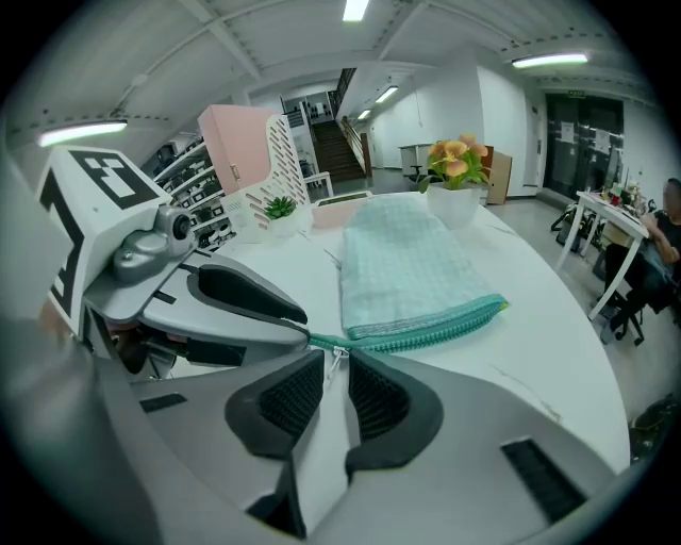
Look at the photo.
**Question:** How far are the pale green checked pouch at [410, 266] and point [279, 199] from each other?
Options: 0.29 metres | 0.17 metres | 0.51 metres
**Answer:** 0.29 metres

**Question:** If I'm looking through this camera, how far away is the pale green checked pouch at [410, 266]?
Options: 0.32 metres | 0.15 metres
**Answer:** 0.15 metres

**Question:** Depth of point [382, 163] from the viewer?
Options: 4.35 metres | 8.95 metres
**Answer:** 4.35 metres

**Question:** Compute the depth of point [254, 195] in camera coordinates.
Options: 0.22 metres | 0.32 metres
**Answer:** 0.32 metres

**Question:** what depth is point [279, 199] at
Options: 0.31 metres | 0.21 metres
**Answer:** 0.31 metres

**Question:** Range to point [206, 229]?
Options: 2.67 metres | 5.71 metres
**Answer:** 2.67 metres

